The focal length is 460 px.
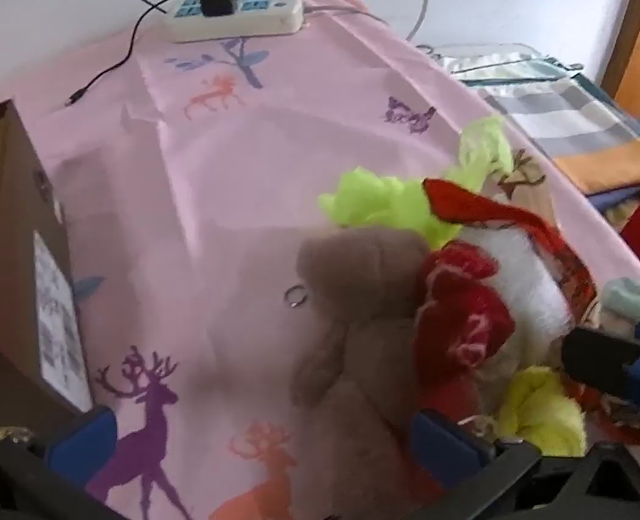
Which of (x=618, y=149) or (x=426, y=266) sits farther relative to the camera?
(x=618, y=149)

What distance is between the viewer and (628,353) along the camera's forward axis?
0.108 metres

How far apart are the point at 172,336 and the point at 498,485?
0.212 metres

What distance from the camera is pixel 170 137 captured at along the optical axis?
1.173ft

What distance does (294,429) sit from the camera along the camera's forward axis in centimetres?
21.9

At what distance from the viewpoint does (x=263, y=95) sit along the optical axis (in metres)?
0.404

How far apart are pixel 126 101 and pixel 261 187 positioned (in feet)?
0.631

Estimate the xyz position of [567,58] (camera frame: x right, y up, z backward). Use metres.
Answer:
(0.649, 0.528, -0.961)

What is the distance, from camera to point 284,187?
32.6cm

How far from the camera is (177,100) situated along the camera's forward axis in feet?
1.306

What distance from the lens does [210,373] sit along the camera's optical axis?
23.3cm

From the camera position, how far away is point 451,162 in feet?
1.148

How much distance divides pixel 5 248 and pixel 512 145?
0.387 meters

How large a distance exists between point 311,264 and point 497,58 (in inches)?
28.31

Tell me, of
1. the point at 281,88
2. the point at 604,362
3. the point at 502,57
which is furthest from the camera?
the point at 502,57

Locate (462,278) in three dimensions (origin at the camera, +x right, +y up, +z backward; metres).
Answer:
(0.063, -0.007, -0.194)

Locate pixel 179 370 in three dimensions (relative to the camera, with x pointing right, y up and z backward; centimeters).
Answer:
(-7.6, -6.0, -23.4)

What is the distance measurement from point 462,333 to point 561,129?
522mm

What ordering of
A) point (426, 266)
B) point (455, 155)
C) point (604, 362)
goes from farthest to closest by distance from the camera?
1. point (455, 155)
2. point (426, 266)
3. point (604, 362)

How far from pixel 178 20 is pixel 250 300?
39.5 centimetres

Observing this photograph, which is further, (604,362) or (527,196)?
(527,196)

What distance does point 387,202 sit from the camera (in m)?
0.266
